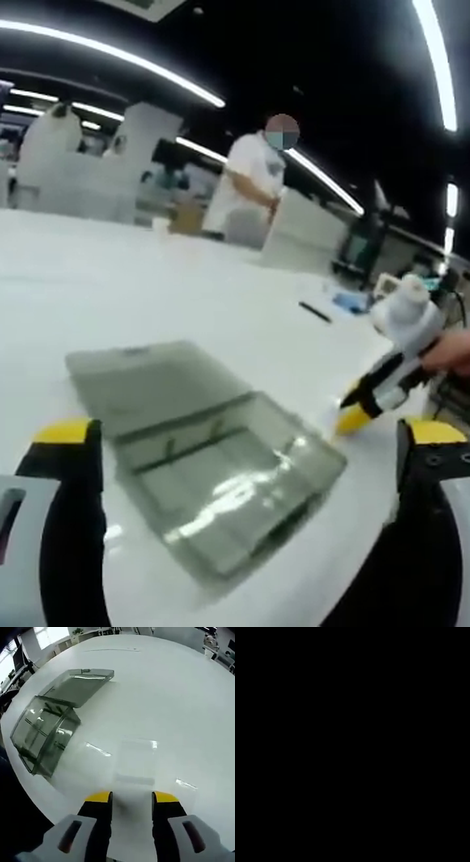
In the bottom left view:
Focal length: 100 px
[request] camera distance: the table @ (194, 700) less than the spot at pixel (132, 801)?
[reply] nope
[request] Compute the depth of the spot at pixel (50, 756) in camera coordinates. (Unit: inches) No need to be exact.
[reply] Its depth is about 5 in.
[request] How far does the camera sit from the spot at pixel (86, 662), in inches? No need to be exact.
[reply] Around 11 in.
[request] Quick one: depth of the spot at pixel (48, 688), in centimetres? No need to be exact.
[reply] About 20 cm from the camera.
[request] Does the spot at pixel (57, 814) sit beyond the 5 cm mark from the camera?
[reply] yep
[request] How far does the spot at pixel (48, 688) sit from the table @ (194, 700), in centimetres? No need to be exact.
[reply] About 36 cm, straight-line.
